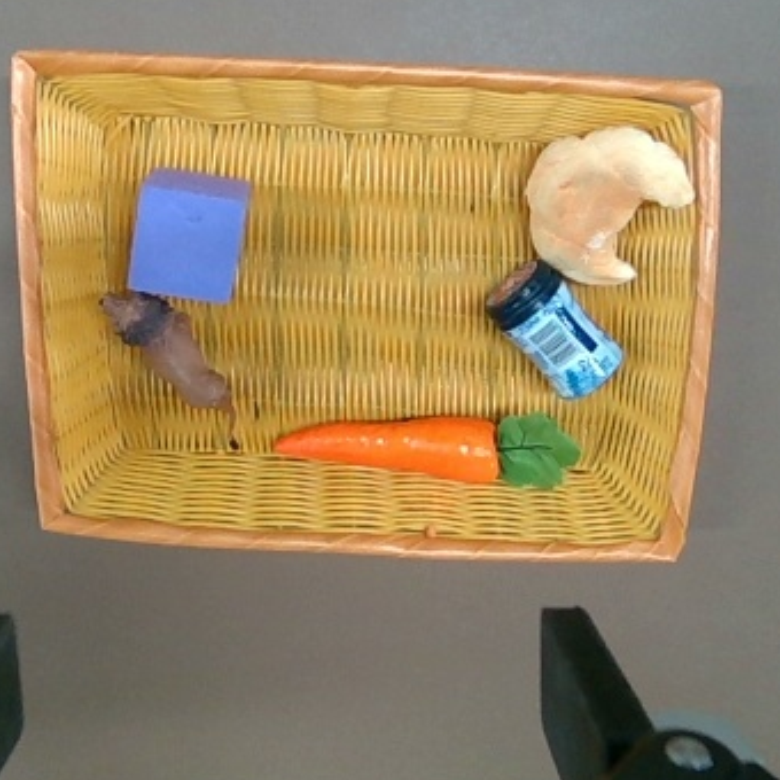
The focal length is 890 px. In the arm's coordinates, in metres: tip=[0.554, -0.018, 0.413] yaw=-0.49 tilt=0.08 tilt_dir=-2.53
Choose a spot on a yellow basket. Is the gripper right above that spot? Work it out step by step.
Yellow basket: pixel (386, 170)
Where the gripper would land: (341, 274)
Error right in the picture ≈ 0.030 m
Error up in the picture ≈ 0.065 m
Picture right, in the arm's axes = (cos(yaw), sin(yaw)) = (cos(-0.49), sin(-0.49)) = (0.882, -0.471)
Picture up, in the arm's axes = (-sin(yaw), cos(yaw)) = (0.471, 0.882)
Move = error right × picture right + error up × picture up = 0.030 × (0.882, -0.471) + 0.065 × (0.471, 0.882) = (0.057, 0.043) m
New position = tip + move = (0.554, -0.018) + (0.057, 0.043) = (0.611, 0.025) m
Length of the move = √(0.057² + 0.043²) = 0.071 m
Lined up (within 0.02 m)? 0.071 ≥ 0.02, so no
